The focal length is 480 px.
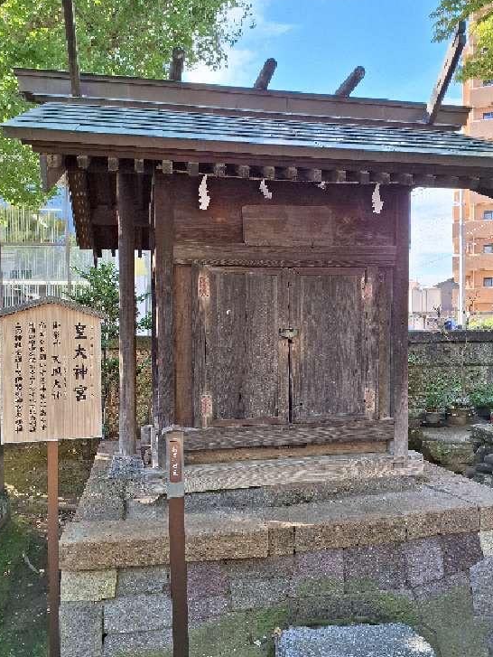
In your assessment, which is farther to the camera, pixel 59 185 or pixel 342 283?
pixel 59 185

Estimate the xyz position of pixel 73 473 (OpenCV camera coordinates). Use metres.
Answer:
(-3.41, 2.87, 9.46)

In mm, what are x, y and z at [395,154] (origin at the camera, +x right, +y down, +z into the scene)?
(1343, -1553, 4420)

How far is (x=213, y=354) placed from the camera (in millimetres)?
4854

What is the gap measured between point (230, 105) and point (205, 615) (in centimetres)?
547

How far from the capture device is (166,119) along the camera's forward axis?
4903 mm

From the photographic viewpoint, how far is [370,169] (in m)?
4.56

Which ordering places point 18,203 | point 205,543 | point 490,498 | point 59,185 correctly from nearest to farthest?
point 205,543, point 490,498, point 18,203, point 59,185

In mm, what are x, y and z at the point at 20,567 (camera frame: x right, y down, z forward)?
(-3419, 3619, 7197)

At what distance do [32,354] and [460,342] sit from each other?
8649mm

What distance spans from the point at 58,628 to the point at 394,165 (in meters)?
4.59

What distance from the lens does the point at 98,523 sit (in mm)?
4183

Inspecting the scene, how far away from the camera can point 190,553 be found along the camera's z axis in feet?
12.8

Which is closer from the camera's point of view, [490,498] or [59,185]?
[490,498]

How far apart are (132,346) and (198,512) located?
77.1 inches

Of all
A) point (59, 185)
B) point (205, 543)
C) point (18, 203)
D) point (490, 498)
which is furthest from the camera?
point (59, 185)

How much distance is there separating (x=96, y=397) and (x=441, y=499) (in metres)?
3.53

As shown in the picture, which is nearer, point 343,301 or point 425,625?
point 425,625

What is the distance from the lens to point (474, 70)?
9.87m

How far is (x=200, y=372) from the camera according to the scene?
4828 mm

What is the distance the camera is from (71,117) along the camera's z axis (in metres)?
4.50

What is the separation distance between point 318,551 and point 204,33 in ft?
33.5

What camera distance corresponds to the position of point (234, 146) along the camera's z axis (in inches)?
166
